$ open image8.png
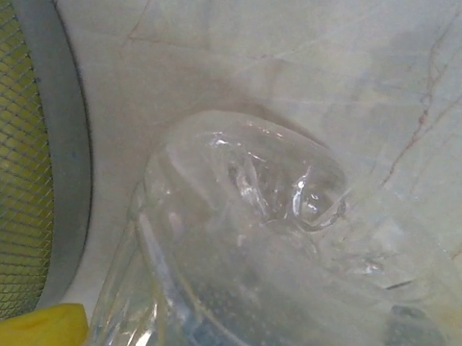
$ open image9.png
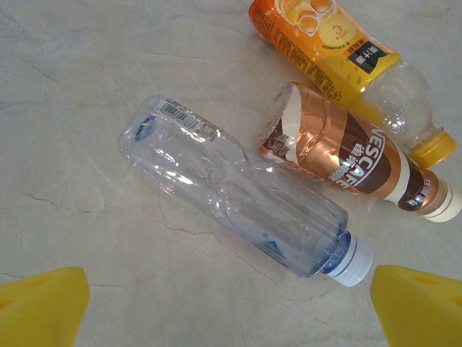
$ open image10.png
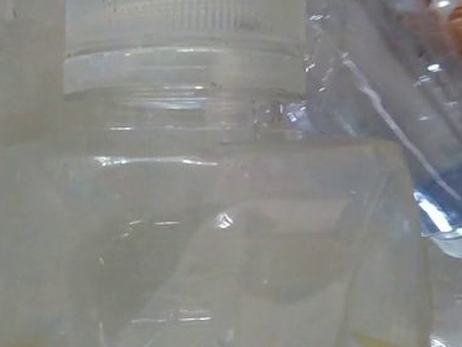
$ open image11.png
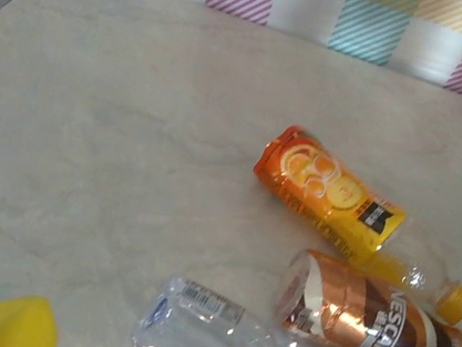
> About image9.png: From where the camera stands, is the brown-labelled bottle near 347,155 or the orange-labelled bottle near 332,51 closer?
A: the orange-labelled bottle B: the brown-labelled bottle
B
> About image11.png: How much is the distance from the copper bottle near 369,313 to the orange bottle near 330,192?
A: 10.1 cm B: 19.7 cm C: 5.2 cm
A
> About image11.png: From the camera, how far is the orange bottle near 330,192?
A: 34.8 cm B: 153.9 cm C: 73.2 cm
A
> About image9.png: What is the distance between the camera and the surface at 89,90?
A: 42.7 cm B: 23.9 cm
B
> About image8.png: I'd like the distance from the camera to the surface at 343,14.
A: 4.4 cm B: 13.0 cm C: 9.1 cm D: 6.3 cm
C
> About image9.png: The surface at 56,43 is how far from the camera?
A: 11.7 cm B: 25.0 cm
B
